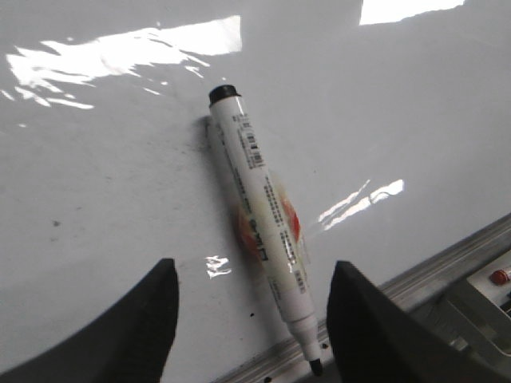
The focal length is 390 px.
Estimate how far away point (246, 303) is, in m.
0.184
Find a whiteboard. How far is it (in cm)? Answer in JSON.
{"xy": [380, 119], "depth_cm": 24.2}
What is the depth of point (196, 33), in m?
0.200
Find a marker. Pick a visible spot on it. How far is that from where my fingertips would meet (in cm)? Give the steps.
Where the fingertips would meet: pixel (254, 287), depth: about 11.6 cm
Marker: pixel (277, 246), depth: about 16.9 cm
Ahead = object depth - fingertip depth = 16.9 - 11.6 = 5.3 cm
Right of the fingertips: about 1.0 cm
Down from the fingertips: about -0.2 cm
Straight-line distance = sqrt(ahead^2 + right^2 + down^2) = sqrt(5.3^2 + 1.0^2 + (-0.2)^2) = 5.4 cm
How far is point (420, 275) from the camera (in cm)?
22.7
